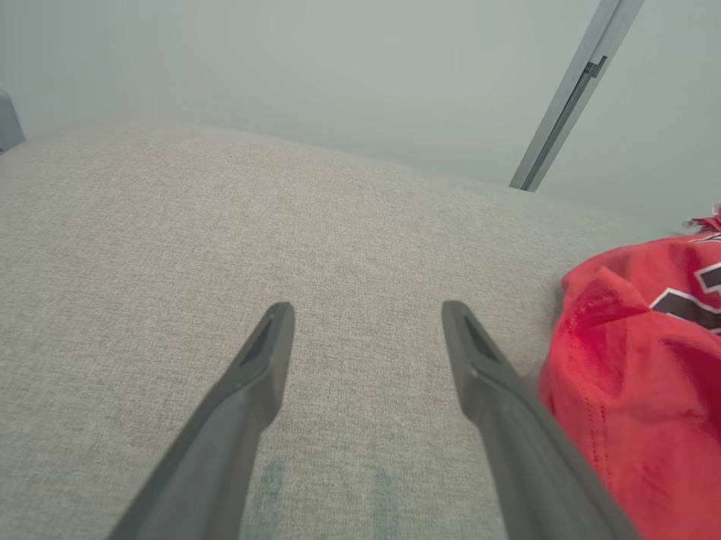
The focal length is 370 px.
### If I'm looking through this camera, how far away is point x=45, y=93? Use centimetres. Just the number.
66.0

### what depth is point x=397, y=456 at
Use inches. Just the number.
6.4

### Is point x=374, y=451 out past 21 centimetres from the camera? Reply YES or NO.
NO

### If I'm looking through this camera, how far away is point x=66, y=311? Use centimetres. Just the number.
19.0

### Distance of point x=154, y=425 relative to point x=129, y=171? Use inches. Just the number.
8.9

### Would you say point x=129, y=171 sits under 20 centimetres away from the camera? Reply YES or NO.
NO

